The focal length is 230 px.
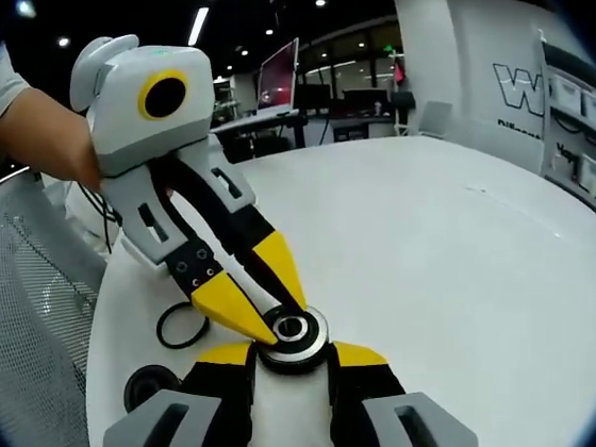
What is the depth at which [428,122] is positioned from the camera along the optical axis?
1.794 meters

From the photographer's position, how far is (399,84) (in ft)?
6.453

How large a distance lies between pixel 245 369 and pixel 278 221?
0.198 m

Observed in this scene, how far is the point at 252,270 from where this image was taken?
0.128 meters

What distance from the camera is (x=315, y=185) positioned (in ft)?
1.174

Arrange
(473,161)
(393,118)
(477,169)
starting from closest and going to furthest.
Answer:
(477,169) → (473,161) → (393,118)

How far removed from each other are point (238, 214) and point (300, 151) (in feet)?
1.748

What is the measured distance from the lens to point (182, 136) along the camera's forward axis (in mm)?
96

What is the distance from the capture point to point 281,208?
294 mm

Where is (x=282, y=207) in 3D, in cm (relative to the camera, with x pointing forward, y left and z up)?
(29.6, 2.0, 2.2)

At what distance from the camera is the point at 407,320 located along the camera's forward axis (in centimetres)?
13.0

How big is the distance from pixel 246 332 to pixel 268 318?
0.073 ft

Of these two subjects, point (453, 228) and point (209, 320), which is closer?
point (209, 320)

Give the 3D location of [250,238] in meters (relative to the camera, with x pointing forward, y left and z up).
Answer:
(0.120, 0.026, -0.008)

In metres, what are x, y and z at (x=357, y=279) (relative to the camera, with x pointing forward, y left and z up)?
(0.171, -0.047, -0.044)

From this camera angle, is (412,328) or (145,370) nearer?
(145,370)

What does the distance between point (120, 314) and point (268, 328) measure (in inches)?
5.85

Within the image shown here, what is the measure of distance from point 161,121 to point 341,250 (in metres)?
0.176

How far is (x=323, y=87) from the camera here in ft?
7.439

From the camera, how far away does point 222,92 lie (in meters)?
3.860

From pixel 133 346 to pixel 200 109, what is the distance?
16.6cm

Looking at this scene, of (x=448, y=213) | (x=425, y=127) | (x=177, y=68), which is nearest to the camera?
(x=177, y=68)
